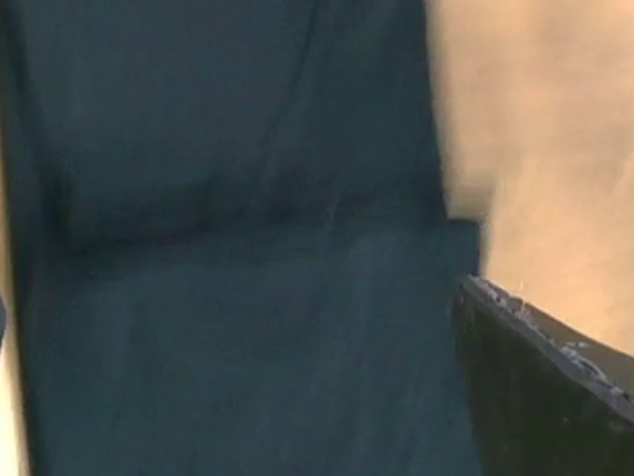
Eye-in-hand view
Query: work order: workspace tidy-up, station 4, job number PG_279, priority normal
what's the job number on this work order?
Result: the job number is PG_279.
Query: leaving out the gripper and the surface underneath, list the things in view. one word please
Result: cloth
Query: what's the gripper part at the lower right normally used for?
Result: grabbing and holding things
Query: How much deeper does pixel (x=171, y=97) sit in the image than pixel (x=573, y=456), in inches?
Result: roughly 7.3 inches
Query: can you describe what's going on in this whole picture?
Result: a dark bluish-green piece of fabric, with some creases and a fold across it, is spread over a light tan surface. a dark gripper part with a worn, shiny edge pokes in at the lower right. the picture is a bit blurry.
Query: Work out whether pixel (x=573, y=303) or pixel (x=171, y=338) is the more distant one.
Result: pixel (x=573, y=303)
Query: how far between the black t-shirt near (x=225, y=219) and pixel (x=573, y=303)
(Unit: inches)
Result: roughly 9.5 inches
